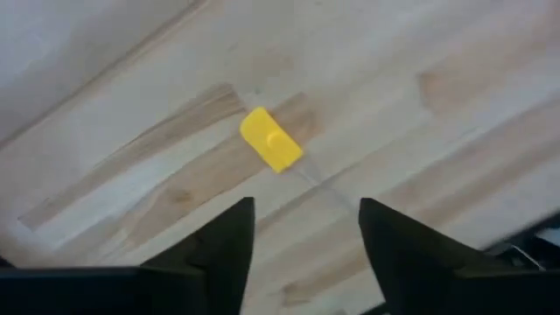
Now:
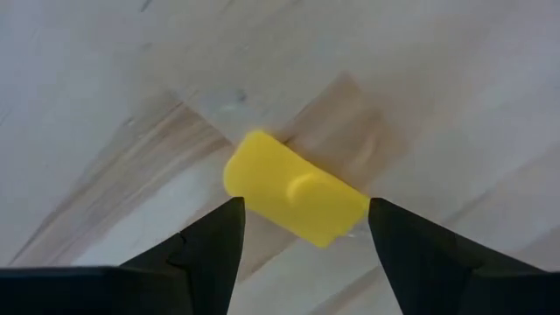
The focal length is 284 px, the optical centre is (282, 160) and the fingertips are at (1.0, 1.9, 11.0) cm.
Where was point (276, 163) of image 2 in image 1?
[265, 124]
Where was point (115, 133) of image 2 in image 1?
[199, 94]
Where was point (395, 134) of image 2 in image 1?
[320, 121]
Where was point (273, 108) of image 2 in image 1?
[269, 99]
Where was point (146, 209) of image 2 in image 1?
[198, 135]
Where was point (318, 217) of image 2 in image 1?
[279, 155]
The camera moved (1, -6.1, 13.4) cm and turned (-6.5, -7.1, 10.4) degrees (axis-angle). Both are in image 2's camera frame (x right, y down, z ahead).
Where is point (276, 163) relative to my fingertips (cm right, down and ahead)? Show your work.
Match in image 1: (265, 124)
Lens distortion: small
Corrected for the turn = (265, 124) rotated by (6.5, 7.1, -10.4) degrees = (291, 91)
Parallax in y = 91 - 163 = -72 px
Pixels from centre = 91 - 160 = -69 px
Depth = (focal length * move down - pixels from centre * move ahead) / parallax = (284 * (-6.1) - (-69) * 13.4) / (-72) = (-1732.4 - (-924.6)) / (-72) = -807.8 / (-72) = 11.2 cm
Right of the camera = (x - centre x) * depth / focal length = (276 - 282) * 11.2 / 284 = -0.2 cm
Down from the camera = (y - centre y) * depth / focal length = (163 - 160) * 11.2 / 284 = 0.1 cm
Offset = (right, down, depth) - fingertips = (-0.2, 0.1, 11.2) - (1.0, 1.9, 11.0) = (-1.2, -1.8, 0.2) cm
Would the fingertips close on that exact spot? maybe
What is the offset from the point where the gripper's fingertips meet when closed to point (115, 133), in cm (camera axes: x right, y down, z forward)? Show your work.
Match in image 1: (199, 94)
Lens distortion: small
Corrected for the turn = (199, 94) rotated by (6.5, 7.1, -10.4) degrees = (221, 75)
Parallax in x = 221 - 115 = 106 px
Pixels from centre = 221 - 282 = -61 px
Depth = (focal length * move right - pixels from centre * move ahead) / parallax = (284 * 1 - (-61) * 13.4) / 106 = (284 - (-817.4)) / 106 = 1101.4 / 106 = 10.4 cm
Right of the camera = (x - centre x) * depth / focal length = (115 - 282) * 10.4 / 284 = -6.1 cm
Down from the camera = (y - centre y) * depth / focal length = (133 - 160) * 10.4 / 284 = -1.0 cm
Offset = (right, down, depth) - fingertips = (-6.1, -1.0, 10.4) - (1.0, 1.9, 11.0) = (-7.1, -2.9, -0.6) cm
Would the fingertips close on that exact spot? no
